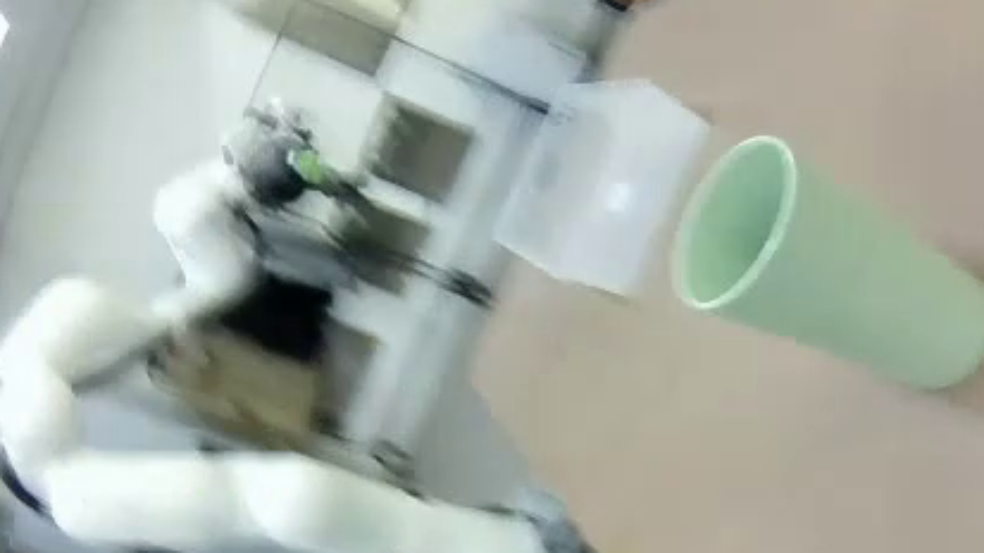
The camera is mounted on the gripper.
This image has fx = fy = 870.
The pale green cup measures 2.9 inches across.
